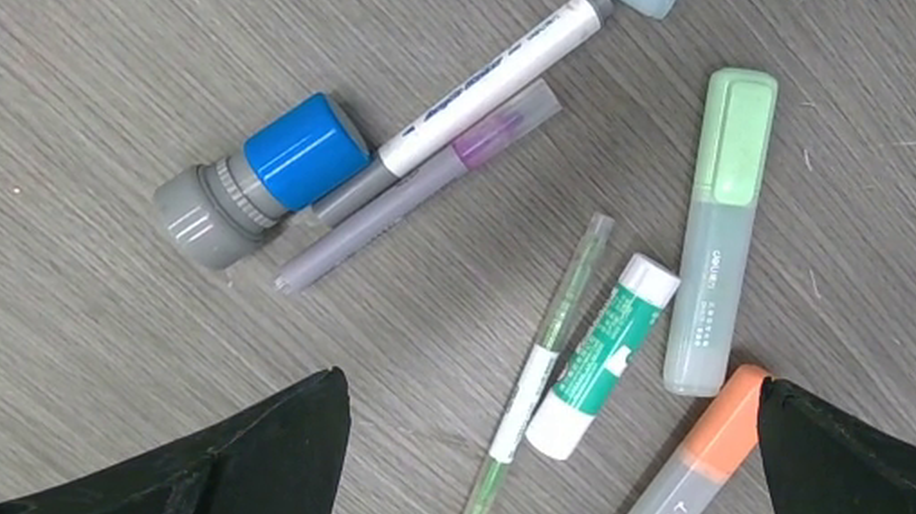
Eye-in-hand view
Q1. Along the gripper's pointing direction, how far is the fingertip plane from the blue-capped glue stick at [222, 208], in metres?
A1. 0.083 m.

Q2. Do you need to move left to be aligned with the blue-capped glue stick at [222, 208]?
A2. Yep.

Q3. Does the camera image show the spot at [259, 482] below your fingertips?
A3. Yep.

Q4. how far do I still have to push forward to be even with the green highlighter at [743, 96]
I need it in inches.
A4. 4.9 in.

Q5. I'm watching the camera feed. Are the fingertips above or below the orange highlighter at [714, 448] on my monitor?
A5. Above.

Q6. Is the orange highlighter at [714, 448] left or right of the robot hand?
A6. Right.

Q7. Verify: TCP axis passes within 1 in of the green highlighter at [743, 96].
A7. Nope.

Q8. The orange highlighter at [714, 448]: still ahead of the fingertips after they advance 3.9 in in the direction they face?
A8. Nope.

